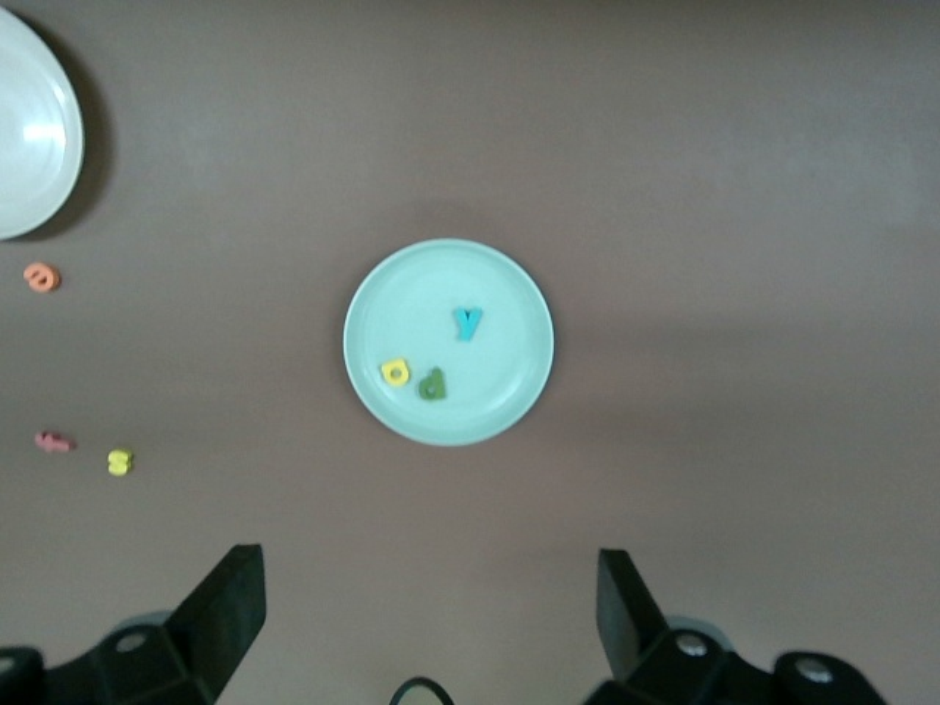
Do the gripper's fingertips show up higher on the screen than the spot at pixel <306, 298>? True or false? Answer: false
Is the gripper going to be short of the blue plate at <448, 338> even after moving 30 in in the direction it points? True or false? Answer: false
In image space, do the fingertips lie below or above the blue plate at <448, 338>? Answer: below
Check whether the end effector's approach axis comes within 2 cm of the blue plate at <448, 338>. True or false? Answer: false
